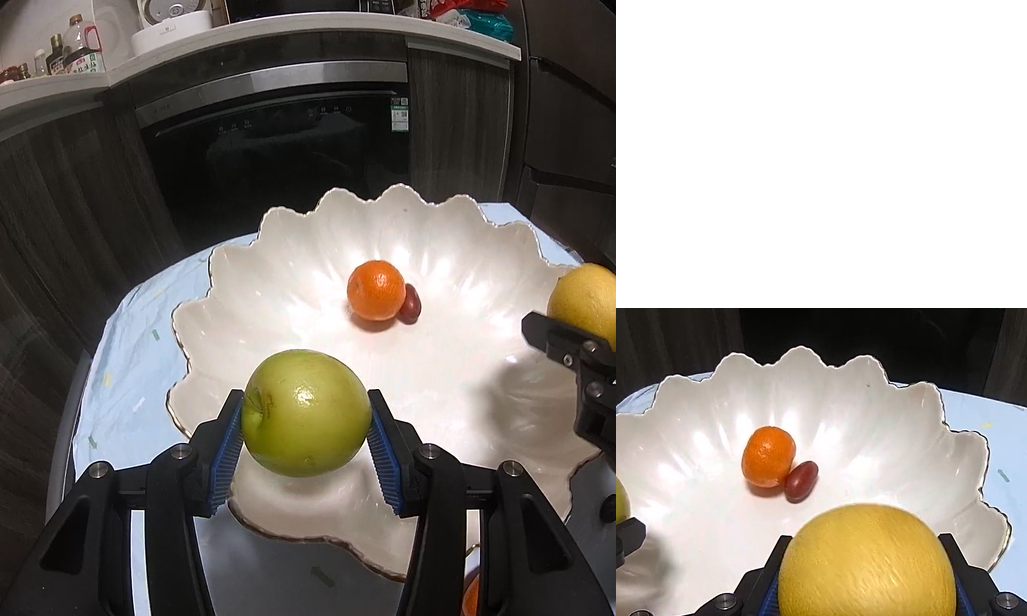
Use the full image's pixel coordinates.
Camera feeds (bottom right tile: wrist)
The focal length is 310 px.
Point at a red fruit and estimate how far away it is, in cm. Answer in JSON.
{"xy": [800, 480], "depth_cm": 21.7}
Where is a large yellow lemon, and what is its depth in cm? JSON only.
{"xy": [867, 597], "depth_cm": 6.8}
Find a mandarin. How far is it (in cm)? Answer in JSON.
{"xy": [767, 456], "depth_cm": 20.4}
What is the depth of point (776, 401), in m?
0.266
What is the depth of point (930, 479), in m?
0.207
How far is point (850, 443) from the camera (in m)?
0.257
